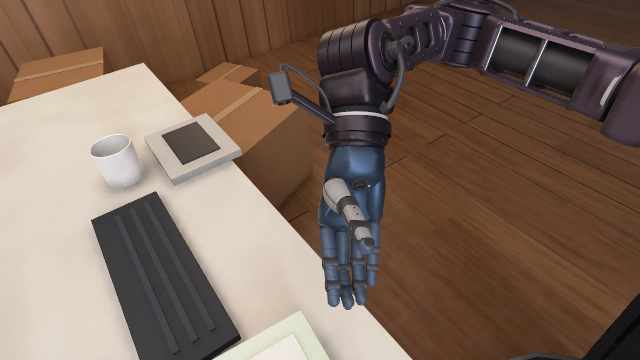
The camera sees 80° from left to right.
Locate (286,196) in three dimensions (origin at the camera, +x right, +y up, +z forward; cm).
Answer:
(-16.5, -8.1, 189.7)

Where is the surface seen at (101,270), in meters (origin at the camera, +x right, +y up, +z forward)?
(-0.414, -0.171, 0.730)

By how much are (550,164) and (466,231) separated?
2.224 ft

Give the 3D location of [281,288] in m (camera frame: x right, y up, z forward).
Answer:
(-0.067, -0.190, 0.674)

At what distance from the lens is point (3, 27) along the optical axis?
86.04 inches

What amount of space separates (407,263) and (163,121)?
3.485 feet

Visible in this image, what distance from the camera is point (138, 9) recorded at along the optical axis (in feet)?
8.303

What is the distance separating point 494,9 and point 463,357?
3.777 feet

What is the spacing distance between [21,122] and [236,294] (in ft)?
3.219

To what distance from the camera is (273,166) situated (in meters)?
1.714

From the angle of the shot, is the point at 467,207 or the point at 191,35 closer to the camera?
the point at 467,207

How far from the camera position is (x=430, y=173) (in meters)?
1.972

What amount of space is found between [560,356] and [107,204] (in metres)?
1.207

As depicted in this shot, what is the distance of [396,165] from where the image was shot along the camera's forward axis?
2037 mm

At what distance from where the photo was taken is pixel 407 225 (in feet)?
5.658

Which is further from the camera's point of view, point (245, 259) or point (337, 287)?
point (245, 259)

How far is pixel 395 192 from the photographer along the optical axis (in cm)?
188.7

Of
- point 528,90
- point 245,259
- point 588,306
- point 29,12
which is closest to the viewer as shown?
point 528,90

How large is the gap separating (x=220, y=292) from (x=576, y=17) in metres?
3.933

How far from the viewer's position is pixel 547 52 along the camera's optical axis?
45.2 cm

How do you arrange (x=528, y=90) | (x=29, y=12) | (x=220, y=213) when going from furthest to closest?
(x=29, y=12) > (x=220, y=213) > (x=528, y=90)

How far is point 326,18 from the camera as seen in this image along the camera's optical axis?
11.224 ft

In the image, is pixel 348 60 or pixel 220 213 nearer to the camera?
pixel 348 60
